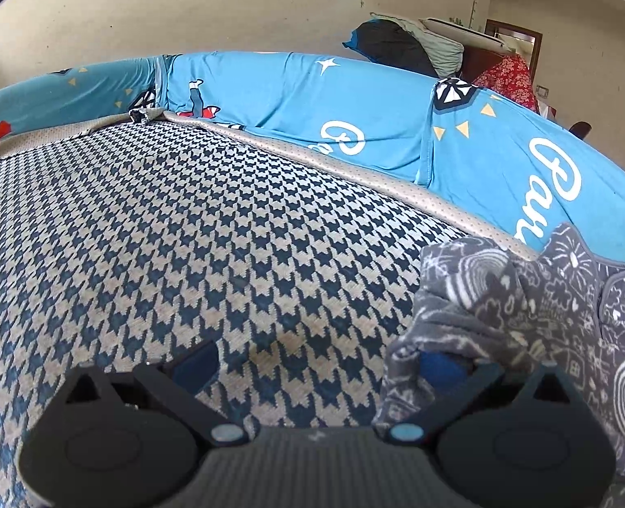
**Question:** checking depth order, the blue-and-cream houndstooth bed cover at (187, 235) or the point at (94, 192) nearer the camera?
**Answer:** the blue-and-cream houndstooth bed cover at (187, 235)

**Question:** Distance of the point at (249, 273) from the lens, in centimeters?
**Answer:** approx. 22.0 centimeters

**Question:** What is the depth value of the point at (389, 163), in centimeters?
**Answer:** approx. 38.8 centimeters

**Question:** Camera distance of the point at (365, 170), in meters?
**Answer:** approx. 0.388 meters

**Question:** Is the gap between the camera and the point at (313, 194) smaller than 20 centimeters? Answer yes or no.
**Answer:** no

